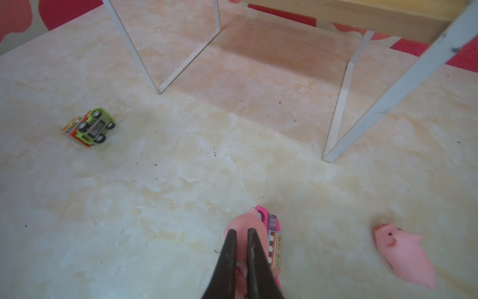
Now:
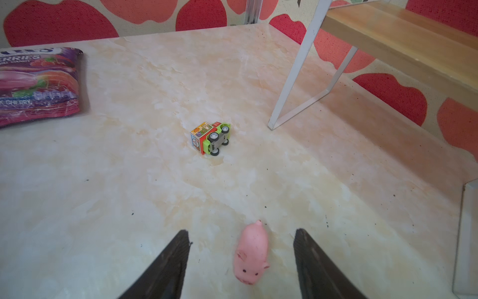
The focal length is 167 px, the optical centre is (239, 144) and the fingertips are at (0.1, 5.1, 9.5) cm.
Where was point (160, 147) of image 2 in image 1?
[44, 158]
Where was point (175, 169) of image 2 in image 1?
[63, 172]
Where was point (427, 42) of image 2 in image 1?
out of view
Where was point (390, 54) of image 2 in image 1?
out of view
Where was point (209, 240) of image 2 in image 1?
[103, 214]
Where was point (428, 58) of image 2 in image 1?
out of view
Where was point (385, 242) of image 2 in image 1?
[267, 145]
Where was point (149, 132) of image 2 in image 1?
[30, 150]
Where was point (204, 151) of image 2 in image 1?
[87, 143]
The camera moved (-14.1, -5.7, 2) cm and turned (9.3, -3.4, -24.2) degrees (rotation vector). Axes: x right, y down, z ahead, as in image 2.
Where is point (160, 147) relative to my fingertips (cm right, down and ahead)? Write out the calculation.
Same point in image 1: (44, 158)
Lens distortion: small
Corrected for the turn = (44, 158) rotated by (-9.3, 3.4, 24.2) degrees = (73, 109)
Disparity in x = 73 - 160 = -87 px
Pixels from centre = 73 - 239 = -166 px
Depth = (focal length * move right - pixels from centre * move ahead) / disparity = (167 * (-14.1) - (-166) * 2) / (-87) = (-2354.7 - (-332)) / (-87) = -2022.7 / (-87) = 23.2 cm
Right of the camera = (x - centre x) * depth / focal length = (160 - 239) * 23.2 / 167 = -11.0 cm
Down from the camera = (y - centre y) * depth / focal length = (147 - 144) * 23.2 / 167 = 0.4 cm
From the fingertips = (right, down, depth) - fingertips = (-11.0, 0.4, 23.2) - (0.1, 5.1, 9.5) = (-11.1, -4.7, 13.7) cm
Would the fingertips close on that exact spot? no
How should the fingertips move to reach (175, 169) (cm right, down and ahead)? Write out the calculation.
Same point in image 1: (63, 172)
Lens distortion: small
Corrected for the turn = (63, 172) rotated by (-9.3, 3.4, 24.2) degrees = (80, 127)
Disparity in x = 80 - 175 = -95 px
Pixels from centre = 80 - 239 = -159 px
Depth = (focal length * move right - pixels from centre * move ahead) / disparity = (167 * (-14.1) - (-159) * 2) / (-95) = (-2354.7 - (-318)) / (-95) = -2036.7 / (-95) = 21.4 cm
Right of the camera ~ -8.3 cm
Down from the camera ~ 3.0 cm
From the fingertips = (right, down, depth) - fingertips = (-8.3, 3.0, 21.4) - (0.1, 5.1, 9.5) = (-8.4, -2.1, 11.9) cm
Would the fingertips close on that exact spot? no
